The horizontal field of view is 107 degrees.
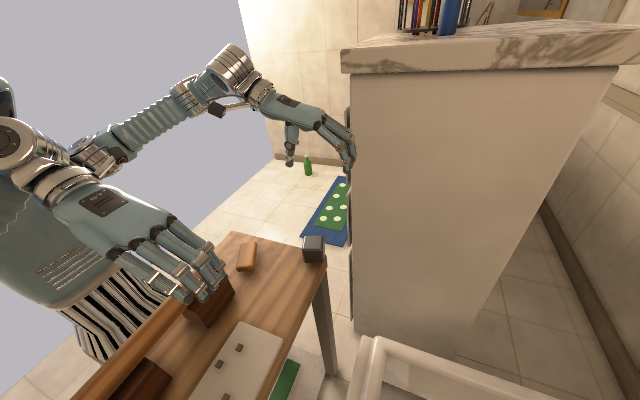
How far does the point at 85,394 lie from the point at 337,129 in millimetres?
604

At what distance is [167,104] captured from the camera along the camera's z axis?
25.33 inches

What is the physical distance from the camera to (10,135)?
276 millimetres

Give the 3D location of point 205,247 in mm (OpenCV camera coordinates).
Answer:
(-154, 64, 321)

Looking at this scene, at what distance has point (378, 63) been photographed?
0.52m

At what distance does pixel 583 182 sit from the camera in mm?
1554

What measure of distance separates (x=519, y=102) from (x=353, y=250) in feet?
2.16

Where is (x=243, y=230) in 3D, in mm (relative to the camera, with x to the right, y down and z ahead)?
(-675, 269, 2107)

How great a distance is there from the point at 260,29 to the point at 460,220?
2579mm

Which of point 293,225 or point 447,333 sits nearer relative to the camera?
point 447,333

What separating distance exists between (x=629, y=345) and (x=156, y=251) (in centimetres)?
188.2

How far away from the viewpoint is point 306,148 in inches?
115.62

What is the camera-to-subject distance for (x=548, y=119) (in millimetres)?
478

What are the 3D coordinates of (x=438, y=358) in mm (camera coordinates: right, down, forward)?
(366, 490, 738)

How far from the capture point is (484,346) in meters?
1.22

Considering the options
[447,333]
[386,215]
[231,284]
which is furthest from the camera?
[447,333]

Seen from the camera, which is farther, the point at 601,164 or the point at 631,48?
the point at 601,164

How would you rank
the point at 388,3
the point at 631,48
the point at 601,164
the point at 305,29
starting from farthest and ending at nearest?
the point at 305,29, the point at 388,3, the point at 601,164, the point at 631,48

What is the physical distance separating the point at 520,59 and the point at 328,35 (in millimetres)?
2119

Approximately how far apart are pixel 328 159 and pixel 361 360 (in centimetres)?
233.8

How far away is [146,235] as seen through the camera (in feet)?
0.94

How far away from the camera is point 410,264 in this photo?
2.822 ft

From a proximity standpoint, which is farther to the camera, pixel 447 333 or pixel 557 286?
pixel 557 286
